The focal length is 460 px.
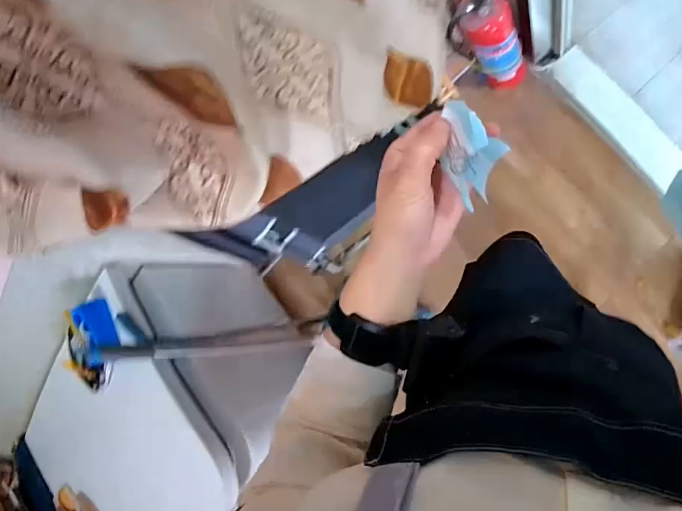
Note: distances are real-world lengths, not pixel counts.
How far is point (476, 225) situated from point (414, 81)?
67.2 centimetres

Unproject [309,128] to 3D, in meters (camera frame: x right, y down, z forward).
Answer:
(-0.063, -0.228, 0.814)

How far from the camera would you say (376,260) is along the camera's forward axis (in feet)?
1.069

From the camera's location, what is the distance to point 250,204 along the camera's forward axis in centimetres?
80.6

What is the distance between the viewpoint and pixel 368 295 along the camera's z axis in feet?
1.111

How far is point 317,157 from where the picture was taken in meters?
0.863

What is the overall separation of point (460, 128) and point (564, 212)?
3.525 ft

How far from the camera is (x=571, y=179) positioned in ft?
3.768

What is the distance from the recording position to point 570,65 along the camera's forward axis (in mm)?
1198

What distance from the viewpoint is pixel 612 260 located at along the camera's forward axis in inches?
43.64

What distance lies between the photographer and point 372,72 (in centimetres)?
75.0

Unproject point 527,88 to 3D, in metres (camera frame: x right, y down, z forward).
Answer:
(0.542, -0.502, 1.214)

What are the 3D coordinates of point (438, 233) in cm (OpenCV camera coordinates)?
(7.1, -1.6, 32.5)

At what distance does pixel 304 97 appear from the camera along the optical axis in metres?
0.757
